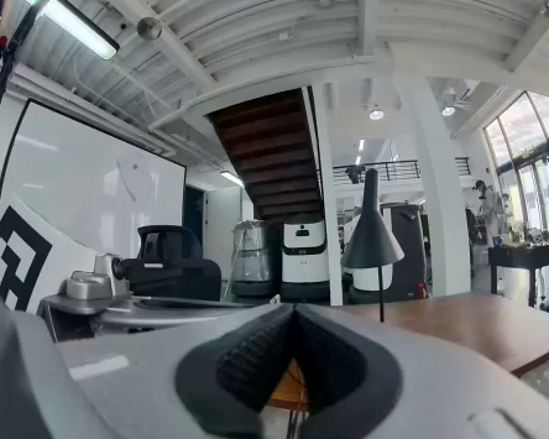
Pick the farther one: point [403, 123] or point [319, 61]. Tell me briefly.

Point [403, 123] is deeper.

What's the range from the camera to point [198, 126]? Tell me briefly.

I'd say 7.7 feet.

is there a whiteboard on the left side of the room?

Yes, on the left wall.

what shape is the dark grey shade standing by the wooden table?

It's a cone that narrows toward the top.

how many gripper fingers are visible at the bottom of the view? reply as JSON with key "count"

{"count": 2}

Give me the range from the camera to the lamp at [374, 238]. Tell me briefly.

1.2 feet or so.

